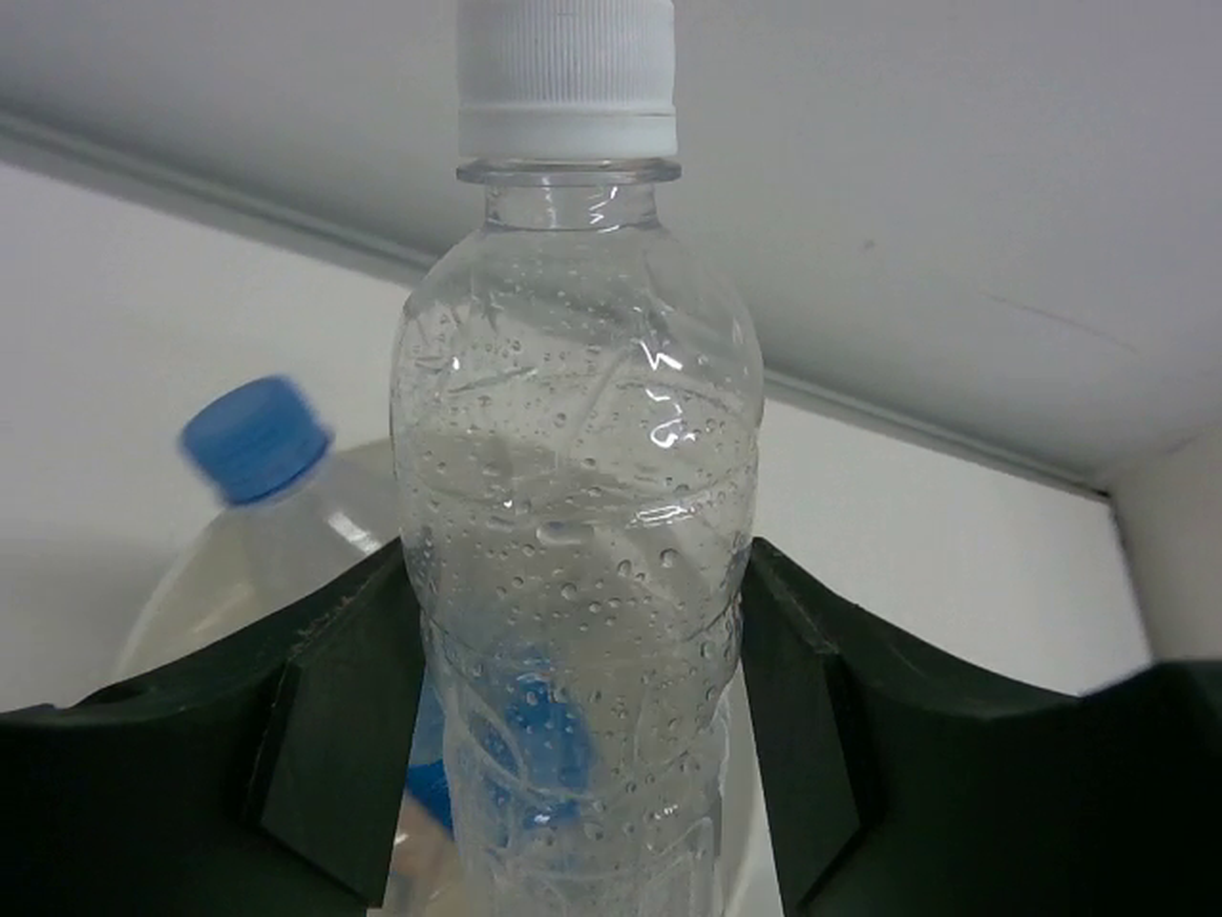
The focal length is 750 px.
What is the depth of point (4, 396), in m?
0.419
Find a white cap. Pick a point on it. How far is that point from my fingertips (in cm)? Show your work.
Where the fingertips would meet: at (584, 552), depth ≈ 14.9 cm
White cap: at (562, 77), depth ≈ 10.8 cm
Ahead = object depth - fingertip depth = 10.8 - 14.9 = -4.1 cm
Right of the fingertips ≈ -0.1 cm
Down from the fingertips ≈ -7.4 cm
Distance = √(ahead² + right² + down²) = √((-4.1)² + (-0.1)² + (-7.4)²) = 8.5 cm
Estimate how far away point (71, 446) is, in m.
0.423
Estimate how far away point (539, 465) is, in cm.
11.6
